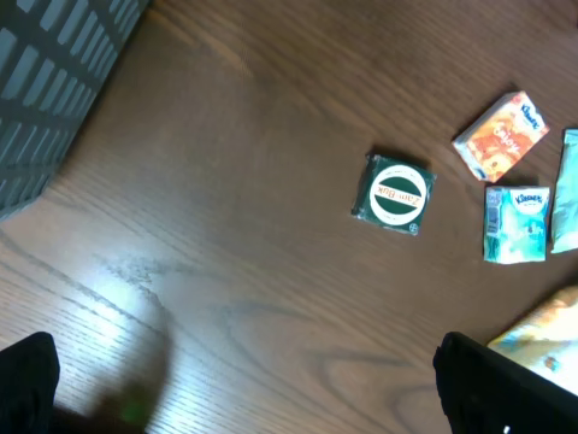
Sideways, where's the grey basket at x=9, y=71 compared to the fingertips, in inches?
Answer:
4.0 in left
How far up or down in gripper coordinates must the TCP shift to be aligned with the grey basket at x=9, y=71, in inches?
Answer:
2.2 in up
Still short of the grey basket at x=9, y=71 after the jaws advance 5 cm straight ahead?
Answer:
Yes
